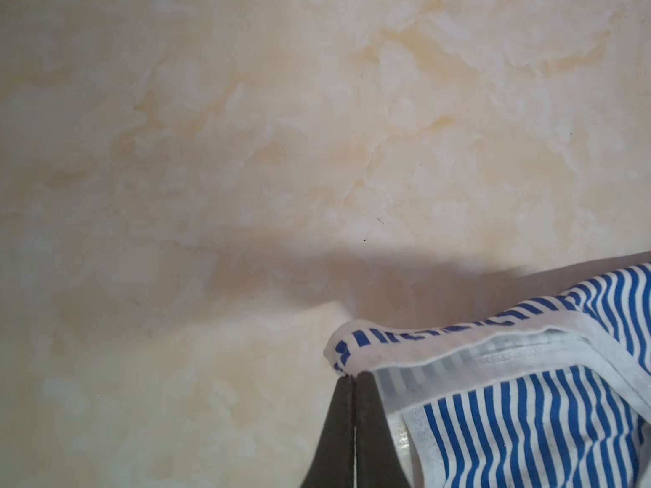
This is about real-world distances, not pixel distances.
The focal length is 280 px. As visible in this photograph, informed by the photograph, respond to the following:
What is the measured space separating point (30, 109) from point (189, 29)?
0.305ft

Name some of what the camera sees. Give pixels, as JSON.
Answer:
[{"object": "strap", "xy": [424, 355]}]

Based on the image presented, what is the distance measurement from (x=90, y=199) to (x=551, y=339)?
257 millimetres

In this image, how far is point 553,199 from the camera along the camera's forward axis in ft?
0.53

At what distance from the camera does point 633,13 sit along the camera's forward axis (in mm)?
165

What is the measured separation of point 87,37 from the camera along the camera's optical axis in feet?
0.54

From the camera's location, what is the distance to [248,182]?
162 millimetres

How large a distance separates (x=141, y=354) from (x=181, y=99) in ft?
0.43

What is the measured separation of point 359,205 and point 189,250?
0.317 ft

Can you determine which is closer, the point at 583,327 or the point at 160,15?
the point at 583,327

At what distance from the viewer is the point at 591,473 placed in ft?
0.50

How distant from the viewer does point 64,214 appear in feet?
0.53

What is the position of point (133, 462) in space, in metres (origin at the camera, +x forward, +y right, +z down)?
(0.158, -0.098, 0.106)

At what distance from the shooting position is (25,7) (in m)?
0.17

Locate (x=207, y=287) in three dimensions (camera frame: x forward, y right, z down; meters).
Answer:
(0.161, -0.063, 0.022)

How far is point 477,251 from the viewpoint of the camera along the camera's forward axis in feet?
0.53

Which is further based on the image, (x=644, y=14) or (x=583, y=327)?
(x=644, y=14)
